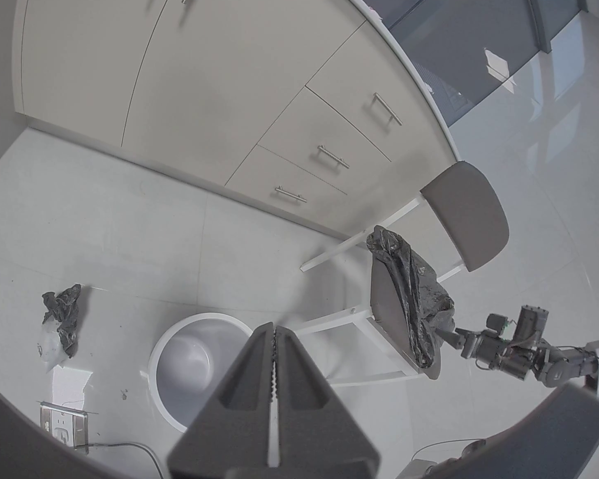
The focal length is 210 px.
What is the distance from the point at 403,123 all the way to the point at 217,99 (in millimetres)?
562

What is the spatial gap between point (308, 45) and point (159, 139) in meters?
0.480

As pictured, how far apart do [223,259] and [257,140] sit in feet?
1.375

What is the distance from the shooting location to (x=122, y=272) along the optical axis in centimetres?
46.1

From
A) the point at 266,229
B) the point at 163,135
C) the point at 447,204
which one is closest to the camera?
the point at 163,135

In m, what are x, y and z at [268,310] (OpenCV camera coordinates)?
(-0.110, 0.262, 0.764)

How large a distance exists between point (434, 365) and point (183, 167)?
3.230ft

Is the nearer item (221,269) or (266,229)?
(221,269)

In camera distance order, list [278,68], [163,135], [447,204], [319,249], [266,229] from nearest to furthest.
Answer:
[278,68] → [163,135] → [447,204] → [266,229] → [319,249]

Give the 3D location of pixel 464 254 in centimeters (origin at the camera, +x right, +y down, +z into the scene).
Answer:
(58.7, 6.5, 66.0)

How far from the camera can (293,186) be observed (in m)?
0.778

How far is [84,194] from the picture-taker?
433 mm

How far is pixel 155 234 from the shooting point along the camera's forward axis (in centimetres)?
57.3

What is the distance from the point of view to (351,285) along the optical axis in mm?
1213

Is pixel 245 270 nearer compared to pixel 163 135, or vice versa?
pixel 163 135

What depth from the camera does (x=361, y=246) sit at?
1.499 m

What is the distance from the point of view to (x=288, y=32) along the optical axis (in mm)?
329

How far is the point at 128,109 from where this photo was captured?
0.383m

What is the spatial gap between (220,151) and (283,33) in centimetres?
37.2

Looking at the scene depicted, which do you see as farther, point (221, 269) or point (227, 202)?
point (227, 202)

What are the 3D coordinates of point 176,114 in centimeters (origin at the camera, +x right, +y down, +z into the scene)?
(-31.9, -32.9, 44.2)

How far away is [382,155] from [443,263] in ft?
3.021

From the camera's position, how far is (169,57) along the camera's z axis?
1.023ft
